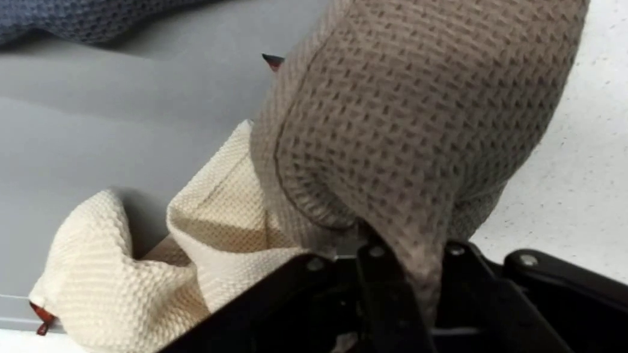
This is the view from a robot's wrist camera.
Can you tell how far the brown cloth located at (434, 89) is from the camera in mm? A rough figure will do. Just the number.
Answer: 123
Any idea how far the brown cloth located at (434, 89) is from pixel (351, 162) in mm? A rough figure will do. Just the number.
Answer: 31
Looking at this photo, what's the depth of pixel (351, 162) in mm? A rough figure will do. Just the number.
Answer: 127
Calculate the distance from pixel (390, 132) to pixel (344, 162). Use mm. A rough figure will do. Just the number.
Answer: 16
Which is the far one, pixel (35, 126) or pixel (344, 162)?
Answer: pixel (35, 126)
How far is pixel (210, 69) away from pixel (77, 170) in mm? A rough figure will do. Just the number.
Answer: 117
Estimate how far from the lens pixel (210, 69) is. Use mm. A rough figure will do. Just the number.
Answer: 284
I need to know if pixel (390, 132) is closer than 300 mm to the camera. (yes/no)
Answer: yes
